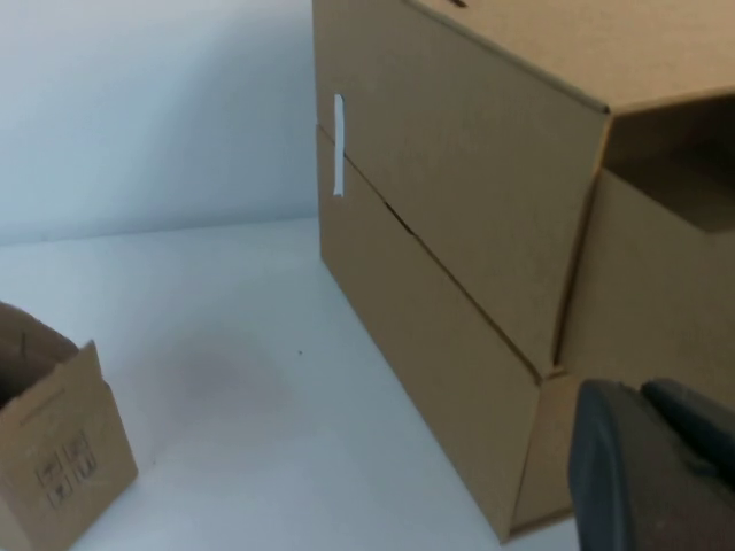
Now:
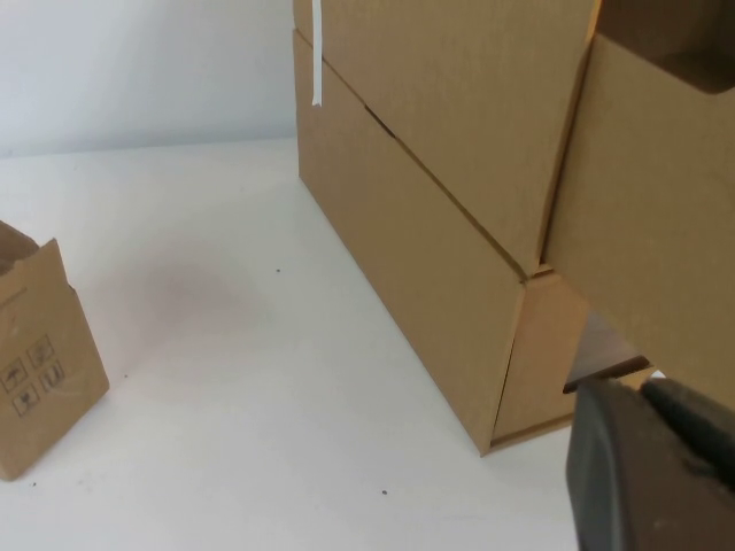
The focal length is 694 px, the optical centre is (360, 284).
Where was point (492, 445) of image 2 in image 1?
[511, 534]
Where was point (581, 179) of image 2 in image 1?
[591, 294]
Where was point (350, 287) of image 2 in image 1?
[370, 370]
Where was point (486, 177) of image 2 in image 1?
[501, 282]
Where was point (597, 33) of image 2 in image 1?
[602, 168]
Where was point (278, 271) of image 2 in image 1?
[300, 354]
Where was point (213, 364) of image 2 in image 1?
[237, 450]
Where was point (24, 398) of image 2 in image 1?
[58, 491]
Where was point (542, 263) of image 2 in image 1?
[556, 365]
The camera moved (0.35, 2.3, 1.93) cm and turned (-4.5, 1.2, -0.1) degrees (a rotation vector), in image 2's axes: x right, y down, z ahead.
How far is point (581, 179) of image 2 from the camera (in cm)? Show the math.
Match in image 1: (591, 294)
Lens distortion: small
With the camera's turn undone = (591, 294) rotated by (4.5, -1.2, 0.1) degrees = (575, 240)
Disparity in y = 240 − 179 = 61 px
Pixels from centre = 240 − 284 = -44 px
Depth = (focal length × move down − pixels from centre × move ahead) ÷ disparity = (694 × 2.3 − (-44) × 1.93) ÷ 61 = (1596.2 − (-84.92)) ÷ 61 = 1681.12 ÷ 61 = 27.6 cm
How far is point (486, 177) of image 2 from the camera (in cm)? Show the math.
Match in image 1: (501, 282)
Lens distortion: small
With the camera's turn undone = (501, 282) rotated by (4.5, -1.2, 0.1) degrees = (486, 228)
Disparity in y = 228 − 177 = 51 px
Pixels from centre = 228 − 284 = -56 px
Depth = (focal length × move down − pixels from centre × move ahead) ÷ disparity = (694 × 2.3 − (-56) × 1.93) ÷ 51 = (1596.2 − (-108.08)) ÷ 51 = 1704.28 ÷ 51 = 33.4 cm
